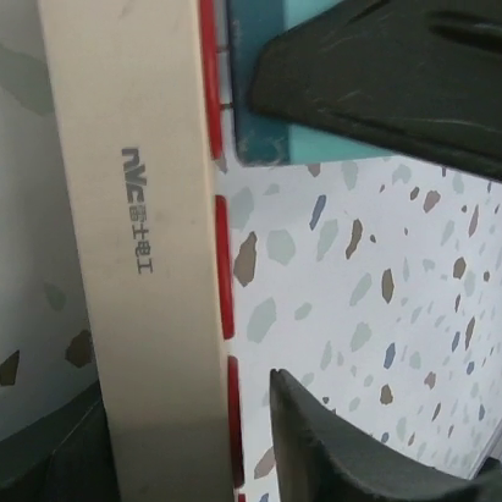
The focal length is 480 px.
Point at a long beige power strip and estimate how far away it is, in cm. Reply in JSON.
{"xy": [126, 55], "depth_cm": 8.4}
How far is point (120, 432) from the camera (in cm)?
10.3
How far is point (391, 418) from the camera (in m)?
0.302
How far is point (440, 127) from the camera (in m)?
0.090
